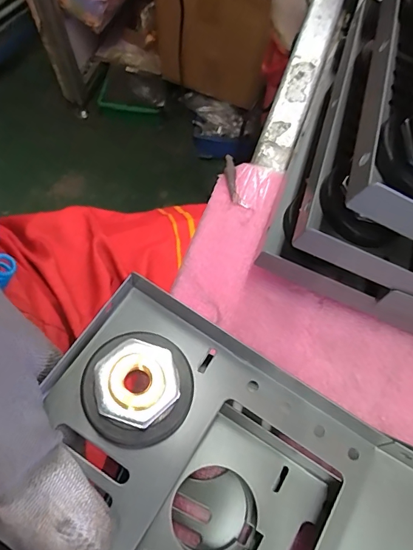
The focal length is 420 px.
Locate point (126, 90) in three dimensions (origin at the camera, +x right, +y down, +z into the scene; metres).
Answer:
(-0.226, -0.520, 1.195)

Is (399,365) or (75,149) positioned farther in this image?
(75,149)

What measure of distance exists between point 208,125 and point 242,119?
0.313ft

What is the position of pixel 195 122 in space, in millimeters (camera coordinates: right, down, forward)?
(-30, -404, 1128)

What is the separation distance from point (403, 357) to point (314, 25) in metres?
0.243

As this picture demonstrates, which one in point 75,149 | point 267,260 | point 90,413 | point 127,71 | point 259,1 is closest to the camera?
point 90,413

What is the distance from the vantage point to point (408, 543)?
13.9cm

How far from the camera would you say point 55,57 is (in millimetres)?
1076

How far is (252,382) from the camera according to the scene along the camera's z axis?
0.518 feet

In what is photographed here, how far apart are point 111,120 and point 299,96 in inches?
41.57

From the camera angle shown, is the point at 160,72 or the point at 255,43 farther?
the point at 160,72

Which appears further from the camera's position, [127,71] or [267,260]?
[127,71]

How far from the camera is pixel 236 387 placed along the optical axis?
0.513ft

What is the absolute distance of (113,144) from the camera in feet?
4.159

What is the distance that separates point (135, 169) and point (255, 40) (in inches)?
20.91

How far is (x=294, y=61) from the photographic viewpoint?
0.957 ft

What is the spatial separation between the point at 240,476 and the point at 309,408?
37mm

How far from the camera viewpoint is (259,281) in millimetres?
214

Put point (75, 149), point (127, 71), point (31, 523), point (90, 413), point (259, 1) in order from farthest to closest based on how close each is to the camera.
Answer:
point (75, 149) → point (127, 71) → point (259, 1) → point (90, 413) → point (31, 523)

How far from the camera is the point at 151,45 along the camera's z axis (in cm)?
117.4

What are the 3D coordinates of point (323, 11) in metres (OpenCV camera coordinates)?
(0.086, -0.193, 0.311)

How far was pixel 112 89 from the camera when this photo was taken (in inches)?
47.94

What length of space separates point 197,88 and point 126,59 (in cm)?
22.5
